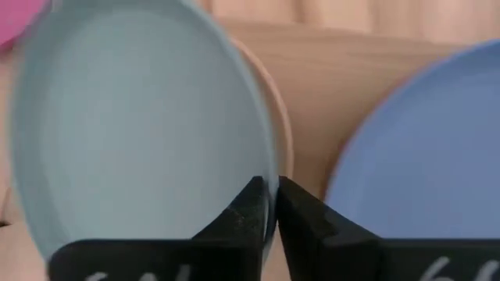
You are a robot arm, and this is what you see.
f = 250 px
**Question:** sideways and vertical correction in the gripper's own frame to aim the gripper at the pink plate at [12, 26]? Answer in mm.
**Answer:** left: 279 millimetres; up: 78 millimetres

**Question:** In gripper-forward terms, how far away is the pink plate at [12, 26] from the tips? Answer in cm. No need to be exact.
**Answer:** 22 centimetres

